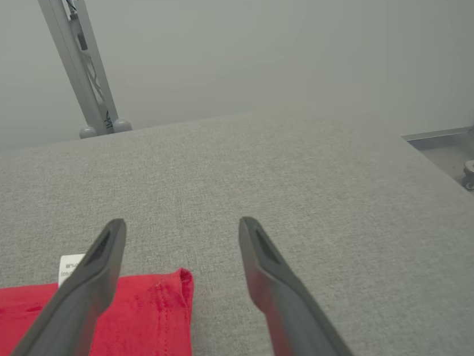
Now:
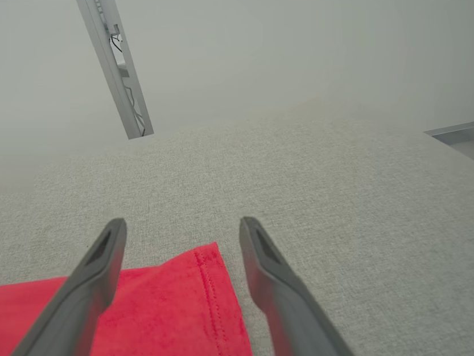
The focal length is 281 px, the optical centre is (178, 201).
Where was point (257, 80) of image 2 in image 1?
[243, 65]
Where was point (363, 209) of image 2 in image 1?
[399, 334]
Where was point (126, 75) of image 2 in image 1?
[83, 46]
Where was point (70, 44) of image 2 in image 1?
out of view
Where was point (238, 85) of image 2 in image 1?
[220, 69]
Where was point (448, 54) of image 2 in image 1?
[451, 54]
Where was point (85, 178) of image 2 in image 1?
[6, 216]
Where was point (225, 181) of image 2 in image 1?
[203, 255]
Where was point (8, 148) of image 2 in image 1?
out of view
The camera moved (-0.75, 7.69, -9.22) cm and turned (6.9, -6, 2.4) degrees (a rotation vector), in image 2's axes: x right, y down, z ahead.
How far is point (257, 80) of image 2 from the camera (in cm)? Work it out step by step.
Same point in image 1: (243, 65)
Lens distortion: small
Corrected for the turn = (243, 65) rotated by (-6.9, 6, -2.4) degrees = (266, 98)
Disparity in y = 98 - 80 = 18 px
Pixels from centre = 98 - 201 = -103 px
Depth = (focal length * move down - pixels from centre * move ahead) / disparity = (281 * 7.69 - (-103) * (-9.22)) / 18 = (2160.89 - 949.66) / 18 = 1211.23 / 18 = 67.3 cm
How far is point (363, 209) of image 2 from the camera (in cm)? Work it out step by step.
Same point in image 1: (399, 334)
Lens distortion: too large to triangulate
Estimated depth: about 21.8 cm
